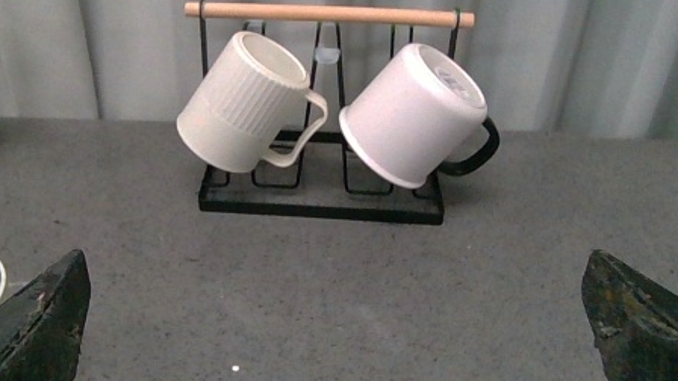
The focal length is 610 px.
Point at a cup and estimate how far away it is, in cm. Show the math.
Pixel: (255, 86)
Edge pixels: (217, 167), (294, 57)
Size in the image = sqrt((294 - 217)^2 + (167 - 57)^2) = 134 px
Actual size ≈ 11.3 cm
Distance = focal length * actual size / size in the image = 610 * 11.3 / 134 = 51.4 cm
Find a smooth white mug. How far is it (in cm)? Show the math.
Pixel: (422, 105)
Edge pixels: (377, 173), (470, 78)
Size in the image = sqrt((470 - 377)^2 + (173 - 78)^2) = 133 px
Actual size ≈ 10.9 cm
Distance = focal length * actual size / size in the image = 610 * 10.9 / 133 = 50.0 cm
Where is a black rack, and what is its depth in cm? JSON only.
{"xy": [295, 191], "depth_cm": 57.8}
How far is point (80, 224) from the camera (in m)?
0.541
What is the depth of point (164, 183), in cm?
59.6
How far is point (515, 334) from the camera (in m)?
0.434
